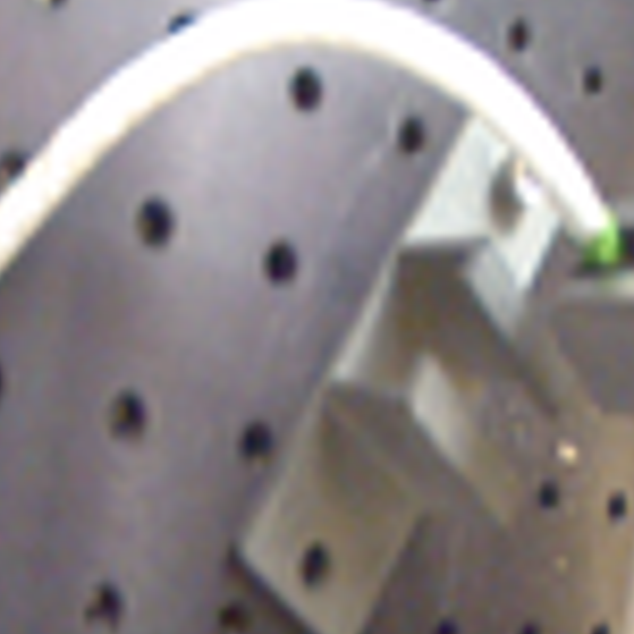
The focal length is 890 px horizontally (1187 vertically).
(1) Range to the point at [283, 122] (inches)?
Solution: 6.3 in
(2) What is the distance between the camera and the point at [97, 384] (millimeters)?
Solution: 143 mm
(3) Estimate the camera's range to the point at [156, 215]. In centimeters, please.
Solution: 15.5 cm
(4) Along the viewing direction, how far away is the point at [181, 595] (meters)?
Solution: 0.151 m
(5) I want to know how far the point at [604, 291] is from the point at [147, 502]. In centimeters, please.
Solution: 7.9 cm
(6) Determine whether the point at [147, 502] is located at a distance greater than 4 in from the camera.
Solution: Yes
